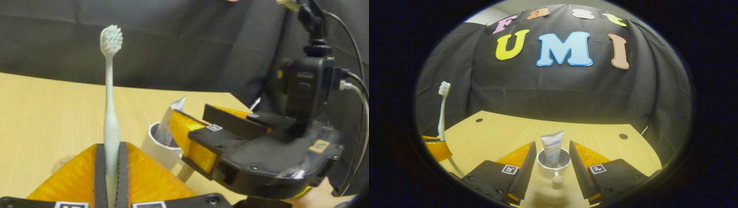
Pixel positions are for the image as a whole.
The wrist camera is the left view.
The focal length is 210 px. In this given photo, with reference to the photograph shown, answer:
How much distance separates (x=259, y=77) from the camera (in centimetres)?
113.9

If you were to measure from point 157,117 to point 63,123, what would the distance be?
27.1 cm

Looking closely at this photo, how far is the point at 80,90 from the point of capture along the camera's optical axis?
0.575m

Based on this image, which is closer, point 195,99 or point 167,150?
point 167,150

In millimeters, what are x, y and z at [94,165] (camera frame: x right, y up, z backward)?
(-49, -43, -109)

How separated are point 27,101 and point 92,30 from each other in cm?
39.7

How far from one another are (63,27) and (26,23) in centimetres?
15.2

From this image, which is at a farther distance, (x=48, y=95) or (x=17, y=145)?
(x=48, y=95)

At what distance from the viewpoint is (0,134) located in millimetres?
298

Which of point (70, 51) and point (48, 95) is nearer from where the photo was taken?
point (48, 95)

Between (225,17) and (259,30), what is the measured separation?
9.62 inches

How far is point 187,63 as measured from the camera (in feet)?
2.954

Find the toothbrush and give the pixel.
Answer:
(110, 92)

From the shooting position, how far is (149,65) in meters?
0.834

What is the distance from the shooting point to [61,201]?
0.233ft

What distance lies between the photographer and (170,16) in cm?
74.8

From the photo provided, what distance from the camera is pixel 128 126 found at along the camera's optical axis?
0.521 metres

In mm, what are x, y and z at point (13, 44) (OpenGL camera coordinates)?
(-638, 233, -544)
